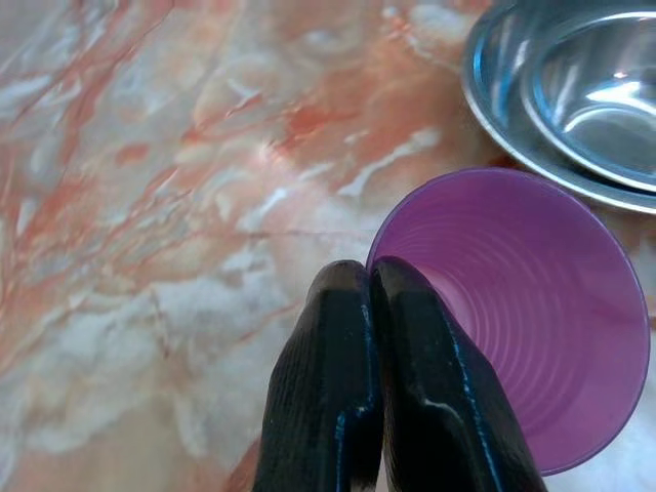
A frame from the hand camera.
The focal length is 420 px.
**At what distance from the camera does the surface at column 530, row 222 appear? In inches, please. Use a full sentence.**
From where the picture was taken, the surface at column 530, row 222 is about 4.9 in away.

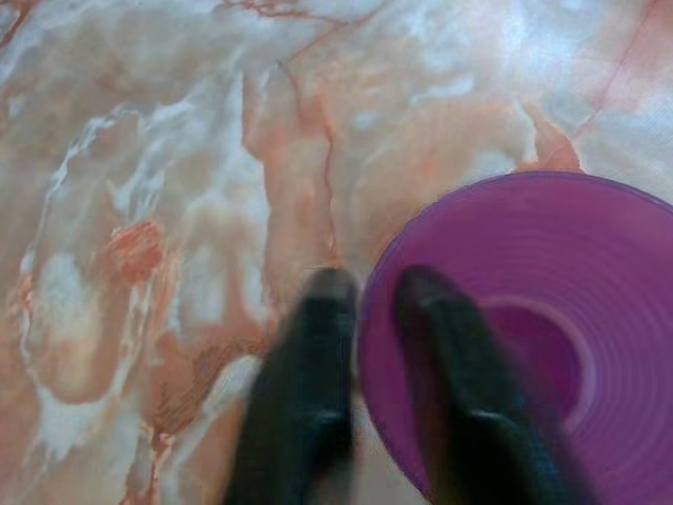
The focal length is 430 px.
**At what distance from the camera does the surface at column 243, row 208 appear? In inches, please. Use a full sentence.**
From where the picture was taken, the surface at column 243, row 208 is about 8.6 in away.

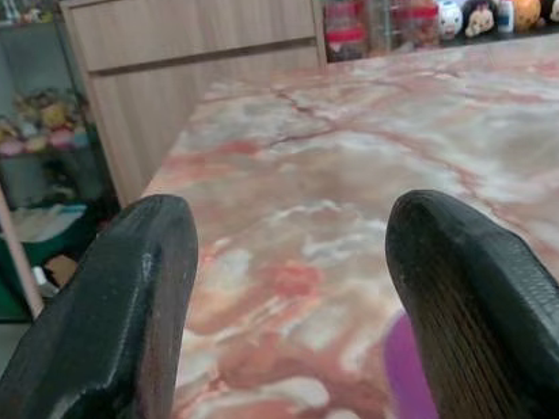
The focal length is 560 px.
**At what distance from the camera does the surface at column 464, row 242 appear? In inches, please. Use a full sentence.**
From where the picture was taken, the surface at column 464, row 242 is about 3.1 in away.

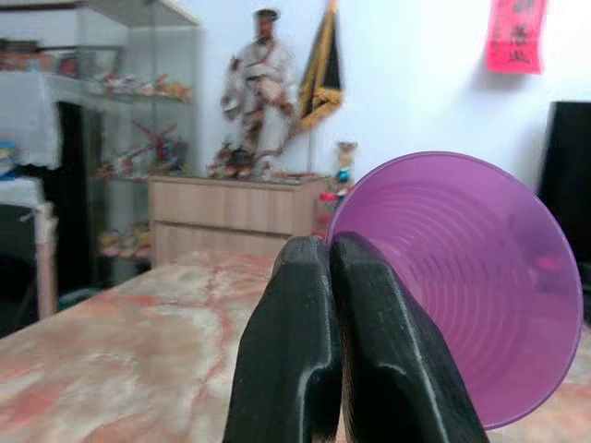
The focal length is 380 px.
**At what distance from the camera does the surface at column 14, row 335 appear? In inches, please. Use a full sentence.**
From where the picture was taken, the surface at column 14, row 335 is about 21.7 in away.

